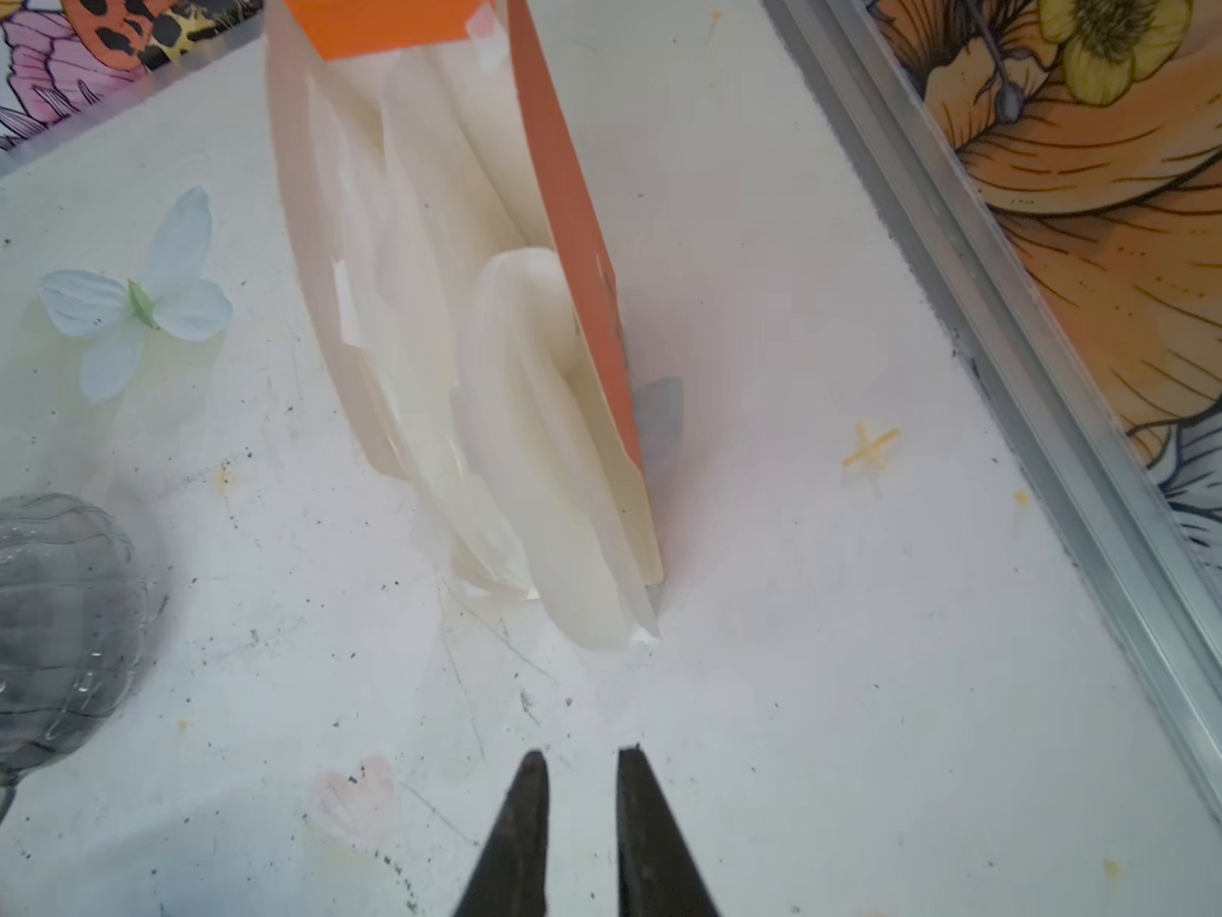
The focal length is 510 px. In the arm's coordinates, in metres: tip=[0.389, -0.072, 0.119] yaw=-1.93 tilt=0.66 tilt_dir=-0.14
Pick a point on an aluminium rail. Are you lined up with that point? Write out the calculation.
Aluminium rail: at (1053, 357)
Spot straight below the gripper: (623, 675)
Offset right in the picture ≈ 0.200 m
Offset up in the picture ≈ 0.128 m
Picture right, in the arm's axes = (cos(yaw), sin(yaw)) = (cos(-1.93), sin(-1.93)) = (-0.352, -0.936)
Picture up, in the arm's axes = (-sin(yaw), cos(yaw)) = (0.936, -0.352)
Move = offset right · picture right + offset up · picture up = 0.200 · (-0.352, -0.936) + 0.128 · (0.936, -0.352) = (0.049, -0.232) m
Goal = tip + move = (0.389, -0.072) + (0.049, -0.232) = (0.438, -0.304) m
Length of the move = √(0.049² + (-0.232)²) = 0.237 m
Lined up (within 0.02 m)? 0.237 ≥ 0.02, so no
